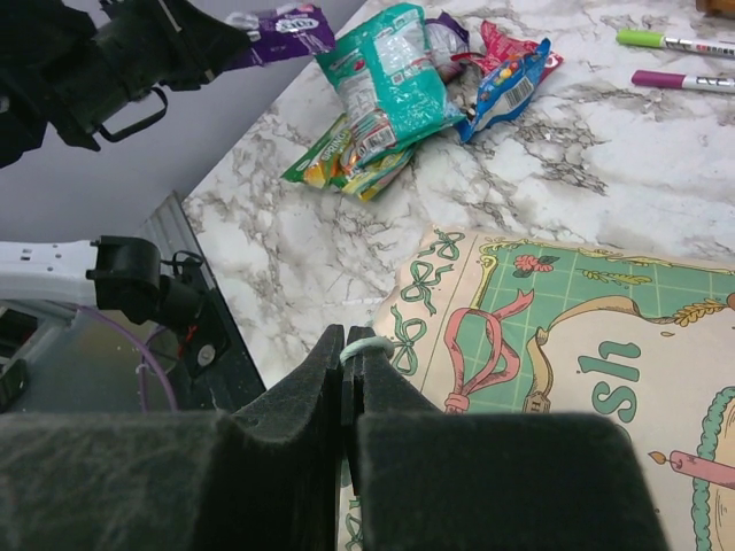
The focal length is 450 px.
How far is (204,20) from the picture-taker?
0.416m

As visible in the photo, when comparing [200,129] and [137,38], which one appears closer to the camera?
[137,38]

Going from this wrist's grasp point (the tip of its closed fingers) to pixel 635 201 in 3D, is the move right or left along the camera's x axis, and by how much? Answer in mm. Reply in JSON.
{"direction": "right", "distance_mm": 228}

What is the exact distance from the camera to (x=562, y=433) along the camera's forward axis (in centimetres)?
3.4

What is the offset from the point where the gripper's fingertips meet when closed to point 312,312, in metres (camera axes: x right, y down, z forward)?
(-0.057, 0.021, 0.363)

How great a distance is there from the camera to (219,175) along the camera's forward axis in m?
0.751

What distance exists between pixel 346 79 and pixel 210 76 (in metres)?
0.165

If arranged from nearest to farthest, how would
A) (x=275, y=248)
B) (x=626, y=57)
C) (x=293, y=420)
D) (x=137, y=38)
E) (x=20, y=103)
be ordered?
(x=293, y=420) → (x=20, y=103) → (x=137, y=38) → (x=626, y=57) → (x=275, y=248)

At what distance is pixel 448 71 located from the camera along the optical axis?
498 mm

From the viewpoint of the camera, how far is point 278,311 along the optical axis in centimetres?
54.3

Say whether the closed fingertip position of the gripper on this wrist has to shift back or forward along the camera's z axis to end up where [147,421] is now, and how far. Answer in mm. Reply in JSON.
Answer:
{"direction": "back", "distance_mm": 115}

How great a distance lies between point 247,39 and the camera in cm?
46.2

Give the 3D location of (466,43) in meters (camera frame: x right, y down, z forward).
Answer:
(0.110, -0.265, 0.508)

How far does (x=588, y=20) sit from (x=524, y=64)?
10.9cm

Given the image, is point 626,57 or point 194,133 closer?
point 626,57

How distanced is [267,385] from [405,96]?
350mm

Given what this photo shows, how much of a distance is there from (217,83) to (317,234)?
1.186 ft

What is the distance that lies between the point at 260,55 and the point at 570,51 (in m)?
0.329

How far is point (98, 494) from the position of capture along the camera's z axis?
0.101 feet

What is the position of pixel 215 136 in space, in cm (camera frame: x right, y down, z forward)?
(-26.7, -24.5, 77.9)

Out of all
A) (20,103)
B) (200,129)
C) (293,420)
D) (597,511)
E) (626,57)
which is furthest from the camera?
(200,129)

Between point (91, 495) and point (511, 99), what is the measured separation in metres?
0.486

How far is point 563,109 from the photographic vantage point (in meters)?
0.446

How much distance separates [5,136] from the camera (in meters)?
0.346

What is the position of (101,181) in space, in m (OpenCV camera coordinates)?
(-0.442, -0.158, 0.739)

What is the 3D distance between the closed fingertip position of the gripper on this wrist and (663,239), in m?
0.313

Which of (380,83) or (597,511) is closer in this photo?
(597,511)
